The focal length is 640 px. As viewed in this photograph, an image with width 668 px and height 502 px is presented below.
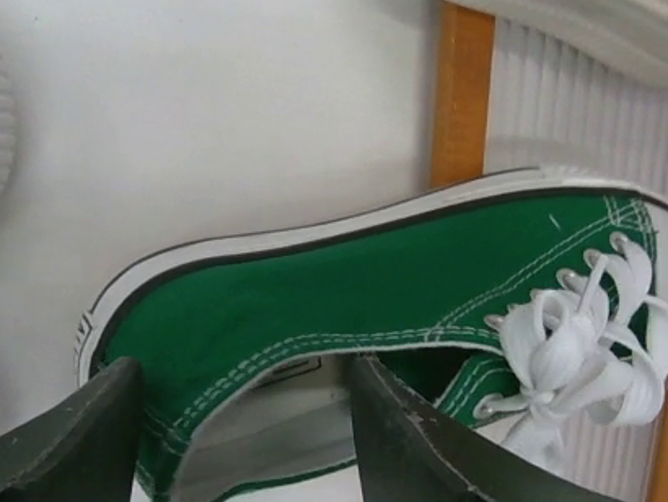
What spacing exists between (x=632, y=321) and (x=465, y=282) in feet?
0.227

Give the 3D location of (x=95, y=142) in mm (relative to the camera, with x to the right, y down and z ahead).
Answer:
(-77, -35, 201)

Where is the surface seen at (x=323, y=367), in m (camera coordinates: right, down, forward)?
(-0.003, 0.032, 0.176)

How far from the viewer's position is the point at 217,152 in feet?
0.733

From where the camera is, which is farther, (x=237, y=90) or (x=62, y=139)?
(x=237, y=90)

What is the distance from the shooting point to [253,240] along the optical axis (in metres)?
0.209

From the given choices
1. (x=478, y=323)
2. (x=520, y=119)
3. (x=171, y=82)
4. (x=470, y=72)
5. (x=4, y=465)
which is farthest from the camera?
(x=520, y=119)

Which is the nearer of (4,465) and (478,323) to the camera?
(4,465)

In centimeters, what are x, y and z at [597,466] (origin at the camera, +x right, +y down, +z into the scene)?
(14.6, 12.1, 36.7)

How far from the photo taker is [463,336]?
7.19 inches

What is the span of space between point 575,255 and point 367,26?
11.2cm

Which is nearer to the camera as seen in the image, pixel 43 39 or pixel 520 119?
pixel 43 39

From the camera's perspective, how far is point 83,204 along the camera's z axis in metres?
0.202

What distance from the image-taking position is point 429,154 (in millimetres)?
271

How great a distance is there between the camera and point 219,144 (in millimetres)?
223

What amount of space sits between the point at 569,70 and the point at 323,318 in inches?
7.55

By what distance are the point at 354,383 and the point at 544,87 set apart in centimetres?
19.6

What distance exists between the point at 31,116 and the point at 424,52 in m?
0.151

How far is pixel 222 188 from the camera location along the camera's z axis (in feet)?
0.743

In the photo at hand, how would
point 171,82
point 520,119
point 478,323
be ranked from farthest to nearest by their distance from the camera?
point 520,119
point 171,82
point 478,323

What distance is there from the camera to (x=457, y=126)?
0.815 ft

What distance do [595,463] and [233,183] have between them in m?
0.268

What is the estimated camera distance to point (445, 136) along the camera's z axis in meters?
0.248
